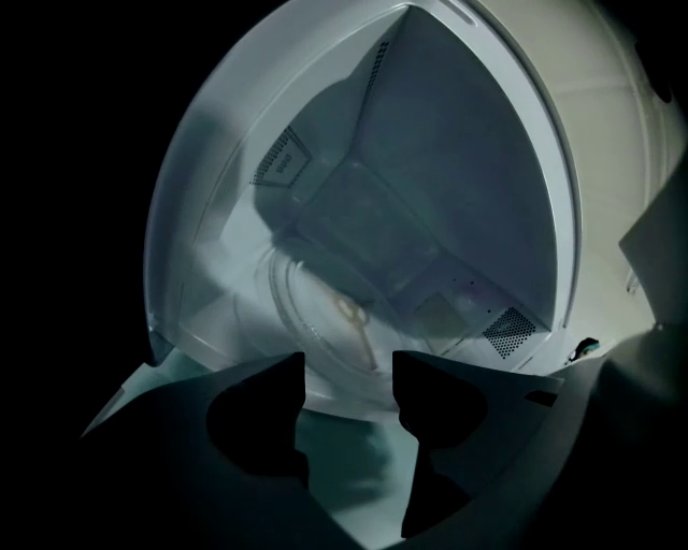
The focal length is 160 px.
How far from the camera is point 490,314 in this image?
0.605 feet

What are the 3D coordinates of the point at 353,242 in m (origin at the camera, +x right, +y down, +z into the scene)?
(0.011, -0.062, 0.314)

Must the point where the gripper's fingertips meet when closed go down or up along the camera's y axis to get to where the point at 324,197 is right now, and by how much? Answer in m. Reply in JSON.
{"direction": "up", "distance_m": 0.187}

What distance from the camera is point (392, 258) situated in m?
0.337

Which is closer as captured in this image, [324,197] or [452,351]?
[452,351]

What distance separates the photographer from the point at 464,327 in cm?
20.9

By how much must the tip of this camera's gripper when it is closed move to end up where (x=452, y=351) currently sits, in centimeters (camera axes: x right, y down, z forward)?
(14.9, 6.4, 9.6)

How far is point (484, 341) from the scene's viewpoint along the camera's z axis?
175mm

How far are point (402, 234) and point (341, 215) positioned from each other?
126 mm

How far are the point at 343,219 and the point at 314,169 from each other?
107mm

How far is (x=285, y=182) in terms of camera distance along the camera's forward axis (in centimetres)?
16.9

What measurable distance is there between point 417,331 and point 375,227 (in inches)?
8.34

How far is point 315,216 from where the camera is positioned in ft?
0.921

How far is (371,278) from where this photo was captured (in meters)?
0.355

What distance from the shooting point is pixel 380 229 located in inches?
11.98

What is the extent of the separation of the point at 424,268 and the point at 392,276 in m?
0.073

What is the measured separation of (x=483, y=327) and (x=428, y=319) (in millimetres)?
99

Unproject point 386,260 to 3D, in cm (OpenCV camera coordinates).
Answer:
(8.3, -2.8, 33.9)

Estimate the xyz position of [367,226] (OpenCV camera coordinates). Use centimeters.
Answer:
(3.7, -9.1, 30.0)

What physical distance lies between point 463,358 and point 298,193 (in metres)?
0.341

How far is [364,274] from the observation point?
0.347m
